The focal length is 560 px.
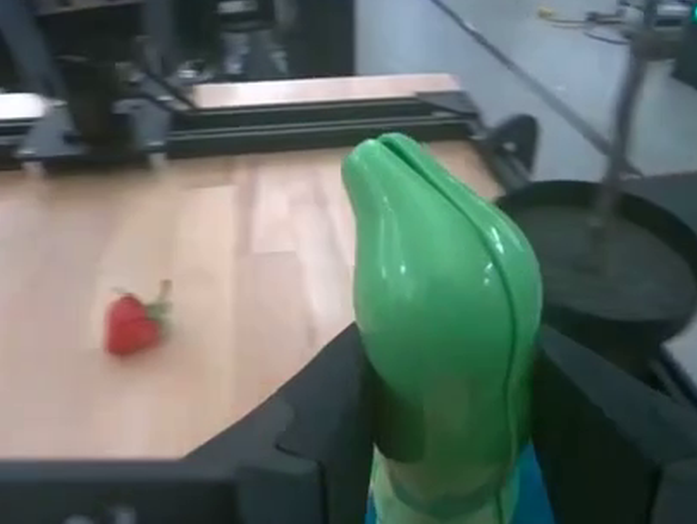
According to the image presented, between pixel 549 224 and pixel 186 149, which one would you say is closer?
pixel 549 224

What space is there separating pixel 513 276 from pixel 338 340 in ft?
0.105

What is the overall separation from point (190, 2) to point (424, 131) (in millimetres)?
359

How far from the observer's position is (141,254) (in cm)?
45.0

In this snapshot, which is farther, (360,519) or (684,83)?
(684,83)

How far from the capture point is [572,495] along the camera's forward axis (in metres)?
0.078

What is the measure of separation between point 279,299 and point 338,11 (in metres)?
2.325

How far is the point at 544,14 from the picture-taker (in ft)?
14.121

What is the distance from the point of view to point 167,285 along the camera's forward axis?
1.376 ft

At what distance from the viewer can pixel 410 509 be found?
10.2 cm

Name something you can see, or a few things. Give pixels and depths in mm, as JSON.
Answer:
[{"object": "green cucumber", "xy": [437, 400], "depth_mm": 85}]

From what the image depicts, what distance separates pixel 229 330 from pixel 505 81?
3.270 meters

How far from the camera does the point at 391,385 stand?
3.47 inches

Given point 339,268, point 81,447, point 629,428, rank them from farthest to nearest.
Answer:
1. point 339,268
2. point 81,447
3. point 629,428

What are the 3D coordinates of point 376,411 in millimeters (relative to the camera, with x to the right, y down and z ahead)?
(5, 25, 93)

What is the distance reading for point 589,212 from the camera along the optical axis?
13.01 inches

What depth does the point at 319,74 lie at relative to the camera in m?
2.583

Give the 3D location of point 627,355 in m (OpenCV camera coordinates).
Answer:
(0.135, 0.045, 0.259)
